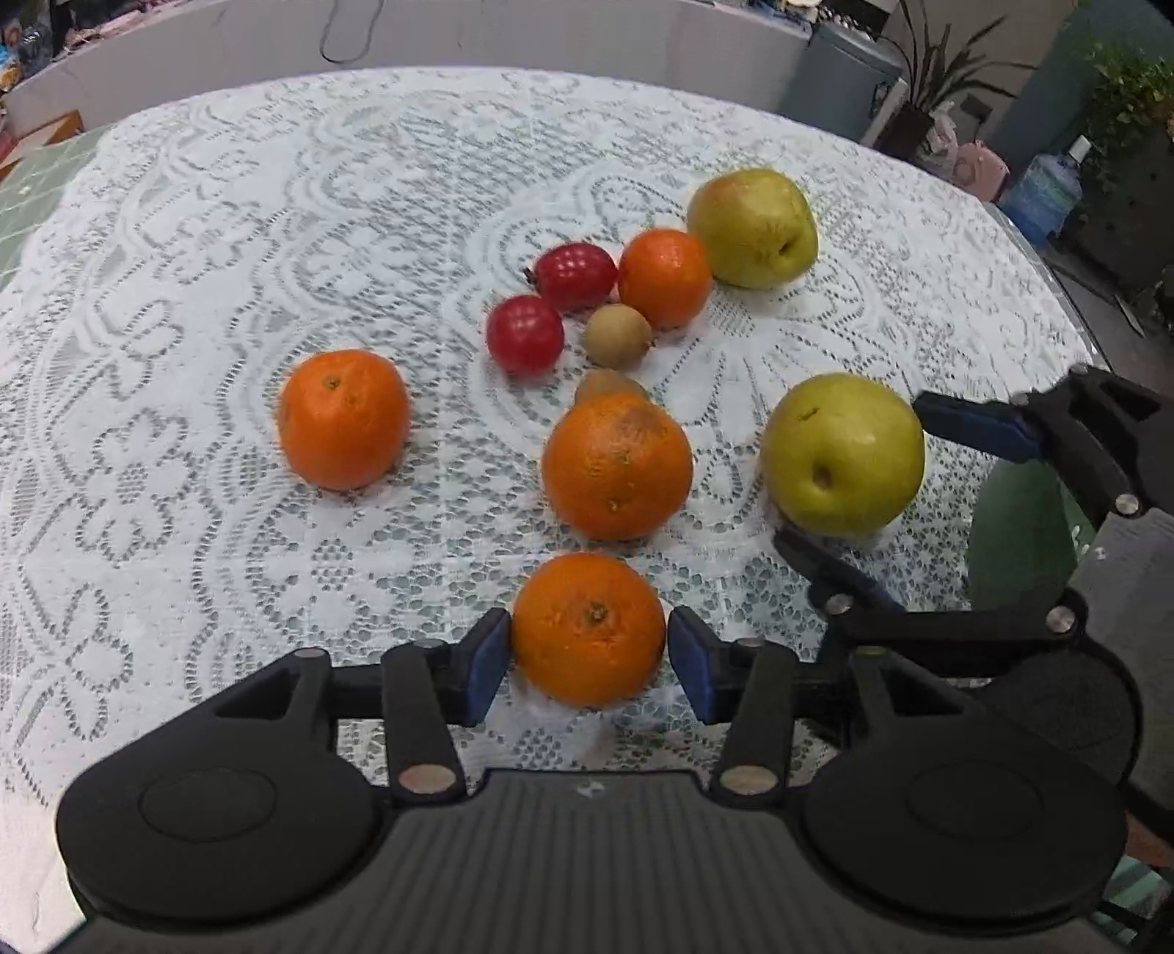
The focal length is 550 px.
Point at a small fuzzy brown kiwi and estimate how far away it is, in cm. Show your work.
Pixel: (617, 336)
Endpoints: (590, 317), (642, 357)
Apparent span = √((642 - 590)² + (357 - 317)²) = 66 px
Actual span ≈ 2.6 cm
Depth = focal length × actual span / apparent span = 550 × 2.6 / 66 = 21.7 cm
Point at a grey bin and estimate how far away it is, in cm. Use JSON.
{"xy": [845, 74], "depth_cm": 97.2}
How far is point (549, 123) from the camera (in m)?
0.31
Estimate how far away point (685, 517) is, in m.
0.20
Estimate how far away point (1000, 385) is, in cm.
29.7
